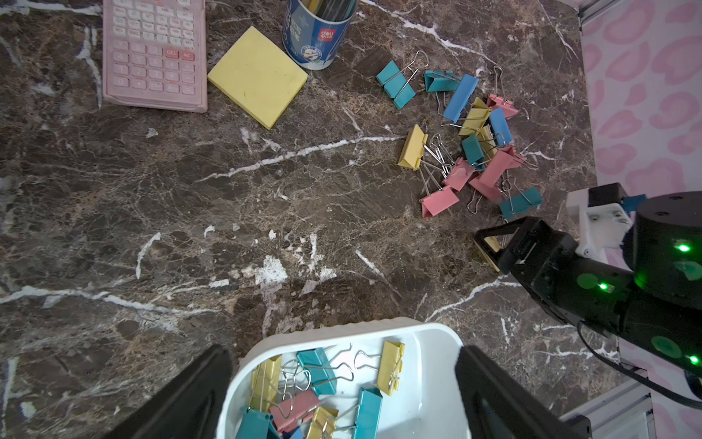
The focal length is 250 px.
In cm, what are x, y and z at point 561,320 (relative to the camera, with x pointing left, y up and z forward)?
(-25.8, -11.2, 28.9)

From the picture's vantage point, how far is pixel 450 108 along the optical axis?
0.323m

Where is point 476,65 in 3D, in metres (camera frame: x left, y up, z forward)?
(-0.216, 0.232, 0.396)

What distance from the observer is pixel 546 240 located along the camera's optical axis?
269 mm

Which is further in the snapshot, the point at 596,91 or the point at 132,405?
the point at 596,91

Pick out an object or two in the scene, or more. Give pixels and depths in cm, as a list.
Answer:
- pencil tube (319,34): 24.6 cm
- pink calculator (155,53): 22.9 cm

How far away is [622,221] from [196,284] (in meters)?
0.441

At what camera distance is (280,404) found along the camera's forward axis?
0.239 m

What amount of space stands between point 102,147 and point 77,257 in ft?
0.308

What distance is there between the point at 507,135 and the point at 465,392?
0.390 metres

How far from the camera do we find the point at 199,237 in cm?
24.5

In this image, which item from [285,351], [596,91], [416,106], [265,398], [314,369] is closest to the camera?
[285,351]

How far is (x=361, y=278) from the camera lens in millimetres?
302

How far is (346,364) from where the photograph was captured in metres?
0.284

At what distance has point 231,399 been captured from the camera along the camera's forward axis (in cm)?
19.0

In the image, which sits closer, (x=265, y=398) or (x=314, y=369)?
(x=265, y=398)

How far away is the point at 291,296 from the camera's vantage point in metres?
0.272

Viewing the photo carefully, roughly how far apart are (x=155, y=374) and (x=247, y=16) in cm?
35.6
